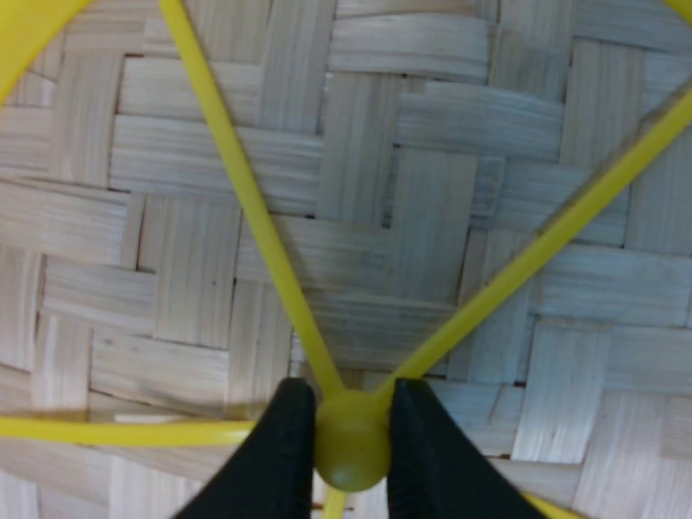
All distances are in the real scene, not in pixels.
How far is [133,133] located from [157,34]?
0.067ft

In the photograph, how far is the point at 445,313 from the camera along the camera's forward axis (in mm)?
128

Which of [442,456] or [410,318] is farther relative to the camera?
[410,318]

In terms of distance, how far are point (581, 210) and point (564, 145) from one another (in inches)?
0.52

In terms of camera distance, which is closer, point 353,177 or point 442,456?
point 442,456

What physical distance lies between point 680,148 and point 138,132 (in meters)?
0.106

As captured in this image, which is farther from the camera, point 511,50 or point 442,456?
point 511,50

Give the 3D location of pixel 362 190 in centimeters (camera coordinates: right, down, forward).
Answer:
(0.3, -1.4, 13.0)

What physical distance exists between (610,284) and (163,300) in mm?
88

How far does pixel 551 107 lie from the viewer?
0.126 meters

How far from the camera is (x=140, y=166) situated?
0.133m

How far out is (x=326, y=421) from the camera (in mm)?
117

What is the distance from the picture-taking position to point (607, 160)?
0.414ft

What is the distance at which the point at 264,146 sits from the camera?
131 millimetres

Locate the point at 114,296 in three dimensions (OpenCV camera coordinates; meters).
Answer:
(-0.048, 0.008, 0.134)

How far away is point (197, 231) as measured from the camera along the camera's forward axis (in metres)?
0.132

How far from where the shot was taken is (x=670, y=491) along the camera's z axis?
12.6 cm

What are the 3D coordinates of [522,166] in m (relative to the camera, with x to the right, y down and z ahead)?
(0.034, -0.018, 0.127)

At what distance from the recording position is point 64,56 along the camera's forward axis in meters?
0.133

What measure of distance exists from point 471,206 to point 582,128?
26 millimetres

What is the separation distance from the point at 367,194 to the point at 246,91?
1.24 inches
